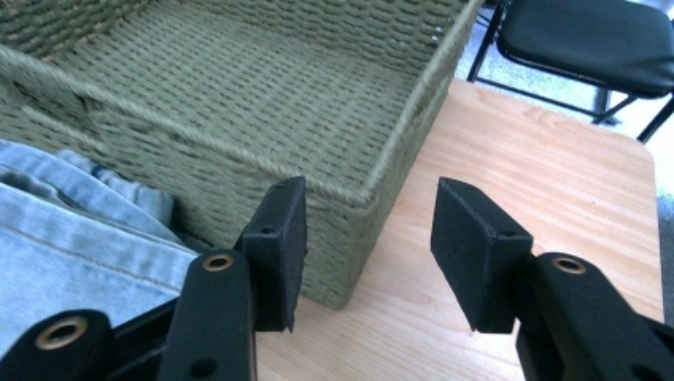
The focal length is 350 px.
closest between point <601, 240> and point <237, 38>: Point <601, 240>.
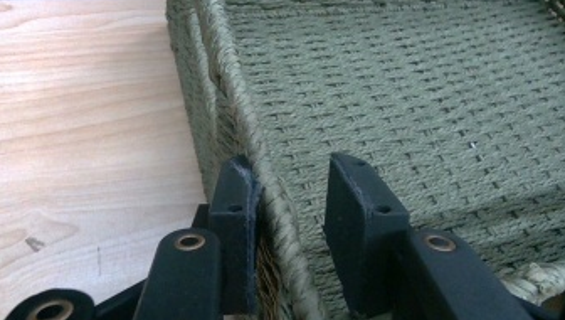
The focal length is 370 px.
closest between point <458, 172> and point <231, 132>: Point <231, 132>.
